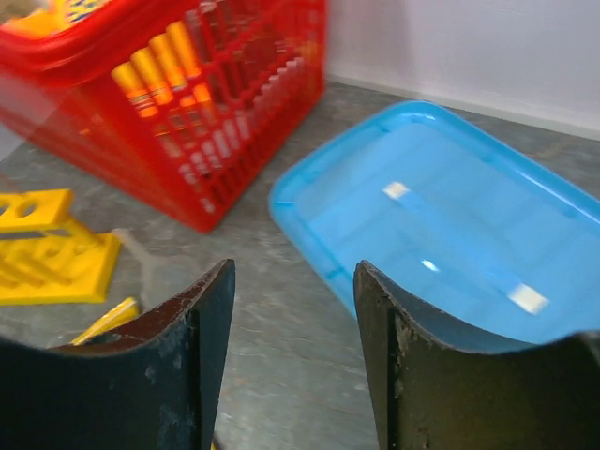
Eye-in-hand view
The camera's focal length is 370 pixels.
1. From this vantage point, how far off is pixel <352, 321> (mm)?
325 mm
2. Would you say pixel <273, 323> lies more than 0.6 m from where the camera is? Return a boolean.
false
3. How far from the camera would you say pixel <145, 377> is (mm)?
64 mm
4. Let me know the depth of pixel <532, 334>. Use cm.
29.0 cm
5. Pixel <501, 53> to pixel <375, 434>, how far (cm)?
41.4 cm
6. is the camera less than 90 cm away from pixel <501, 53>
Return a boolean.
true
